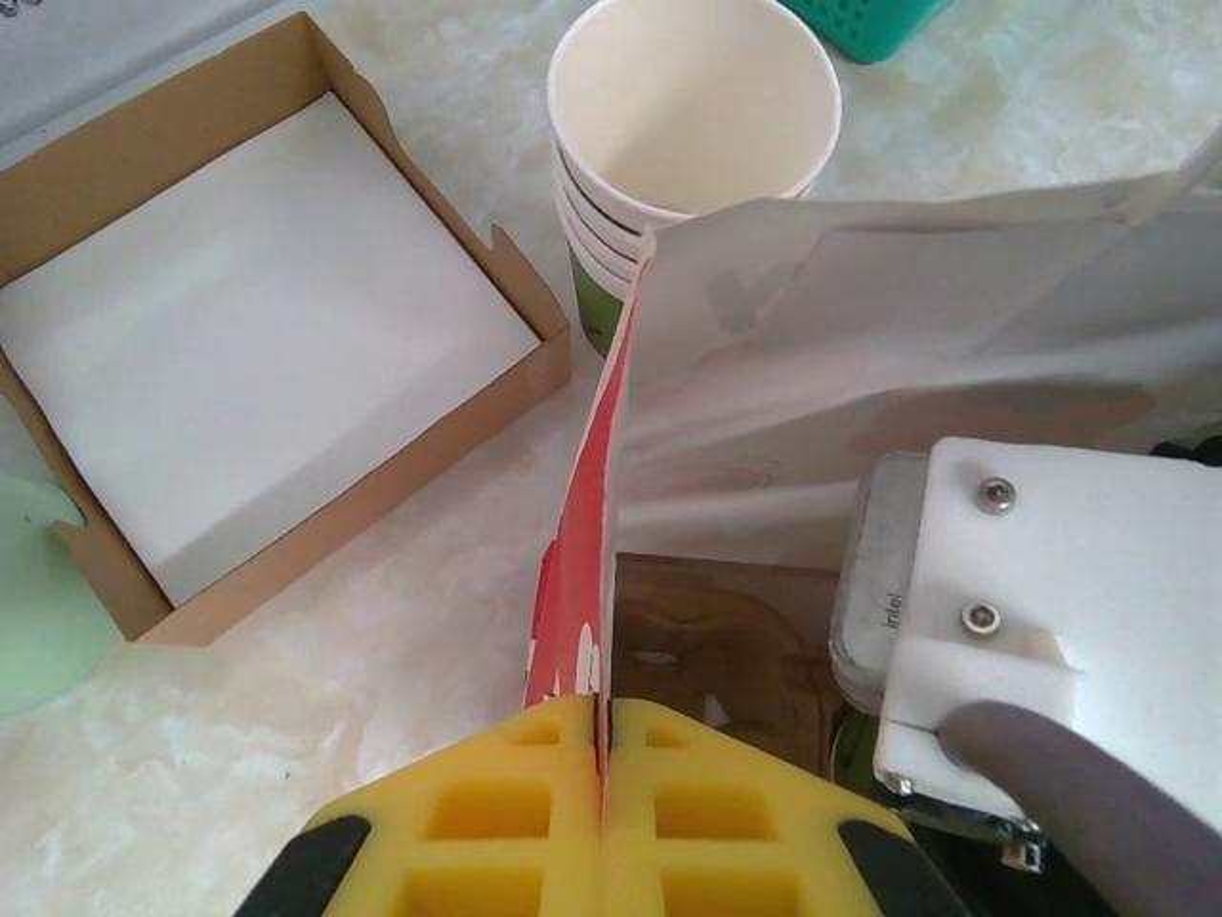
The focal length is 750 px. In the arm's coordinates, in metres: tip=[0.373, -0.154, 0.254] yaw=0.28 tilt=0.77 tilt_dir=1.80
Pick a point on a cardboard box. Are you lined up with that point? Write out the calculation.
Cardboard box: pixel (146, 144)
Going straight down, the gripper lands at: (575, 718)
Error right in the image ≈ -0.206 m
Error up in the image ≈ 0.254 m
Image right, in the arm's axes = (cos(yaw), sin(yaw)) = (cos(0.28), sin(0.28)) = (0.961, 0.276)
Image up, in the arm's axes = (-sin(yaw), cos(yaw)) = (-0.276, 0.961)
Move = error right × image right + error up × image up = -0.206 × (0.961, 0.276) + 0.254 × (-0.276, 0.961) = (-0.268, 0.187) m
Target = tip + move = (0.373, -0.154) + (-0.268, 0.187) = (0.105, 0.033) m
Distance to move = √((-0.268)² + 0.187²) = 0.327 m
Lined up (within 0.02 m)? 0.327 ≥ 0.02, so no
